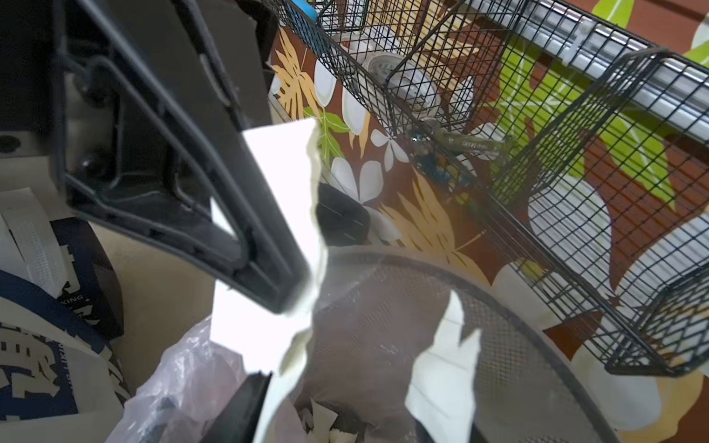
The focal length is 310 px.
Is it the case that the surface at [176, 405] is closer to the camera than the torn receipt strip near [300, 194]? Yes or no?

No

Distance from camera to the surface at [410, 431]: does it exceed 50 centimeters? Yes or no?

No

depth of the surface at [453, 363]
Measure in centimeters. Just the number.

8.2

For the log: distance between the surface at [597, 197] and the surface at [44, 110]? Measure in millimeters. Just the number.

389

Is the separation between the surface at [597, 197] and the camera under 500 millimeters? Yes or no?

Yes

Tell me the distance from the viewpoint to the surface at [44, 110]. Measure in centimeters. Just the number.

8.0

